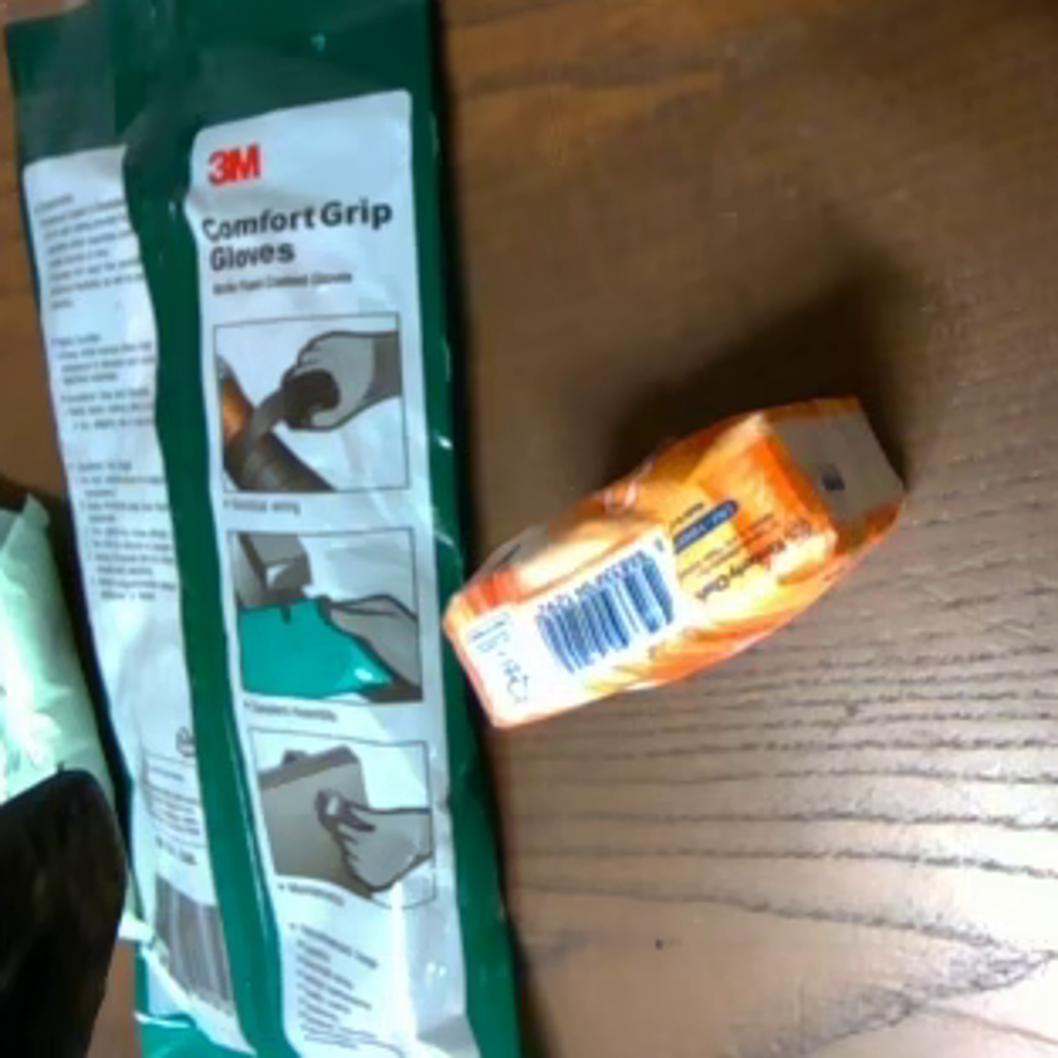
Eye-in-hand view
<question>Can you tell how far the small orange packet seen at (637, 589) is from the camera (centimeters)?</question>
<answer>Depth: 17.7 centimeters.</answer>
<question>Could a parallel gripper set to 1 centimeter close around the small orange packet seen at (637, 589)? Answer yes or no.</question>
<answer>No</answer>
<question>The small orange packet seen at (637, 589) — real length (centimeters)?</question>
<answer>My estimate is 8.2 centimeters.</answer>
